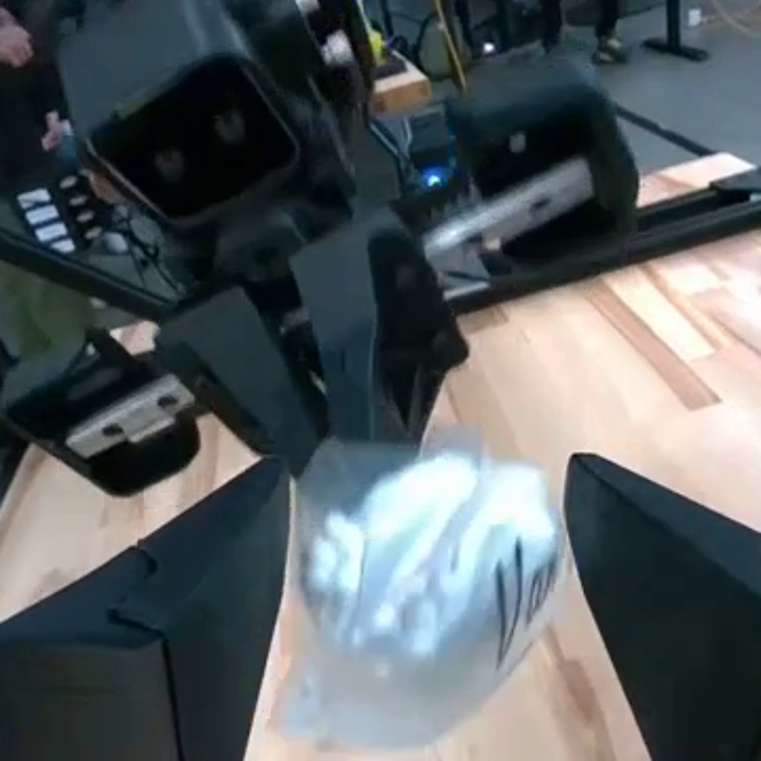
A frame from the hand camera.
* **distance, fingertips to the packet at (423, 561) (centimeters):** 1.1
